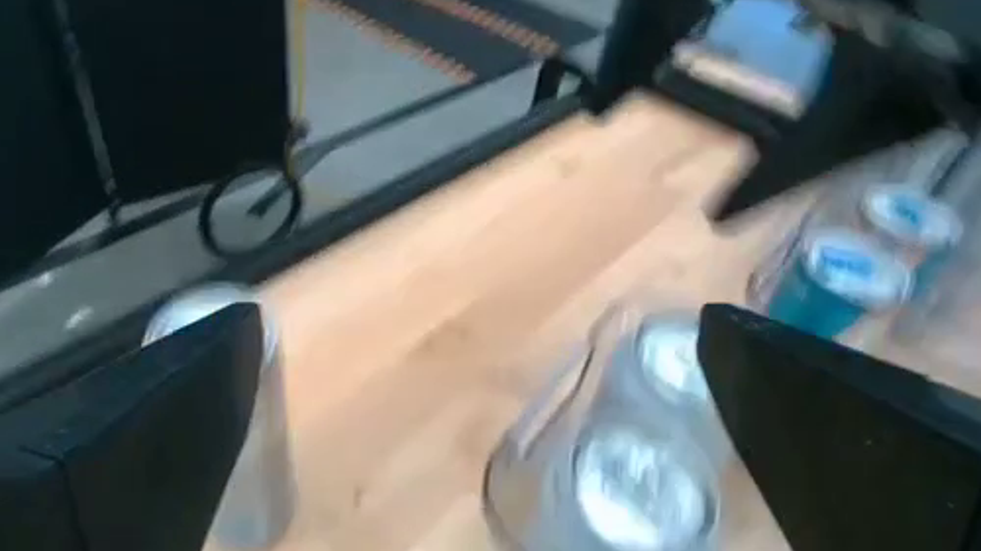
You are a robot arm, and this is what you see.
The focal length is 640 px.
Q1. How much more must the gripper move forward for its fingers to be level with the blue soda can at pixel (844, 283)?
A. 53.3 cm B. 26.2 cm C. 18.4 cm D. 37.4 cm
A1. C.

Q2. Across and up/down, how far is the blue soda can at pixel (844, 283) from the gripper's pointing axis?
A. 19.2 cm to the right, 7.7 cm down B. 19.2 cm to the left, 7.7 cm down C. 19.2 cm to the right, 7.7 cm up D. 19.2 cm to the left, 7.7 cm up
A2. A.

